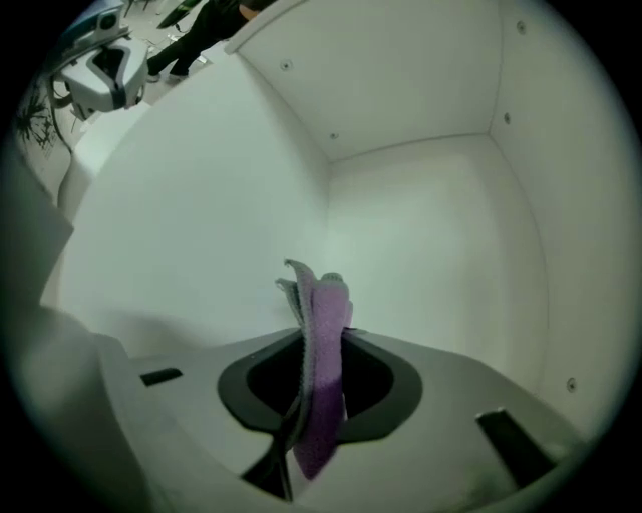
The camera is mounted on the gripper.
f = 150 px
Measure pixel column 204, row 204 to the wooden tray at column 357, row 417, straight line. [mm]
The camera can't see the wooden tray from here.
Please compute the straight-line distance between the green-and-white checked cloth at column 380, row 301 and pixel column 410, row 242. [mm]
No green-and-white checked cloth in view, so I can't say.
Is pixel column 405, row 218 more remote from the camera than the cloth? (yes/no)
yes
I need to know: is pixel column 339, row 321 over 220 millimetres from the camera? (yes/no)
no
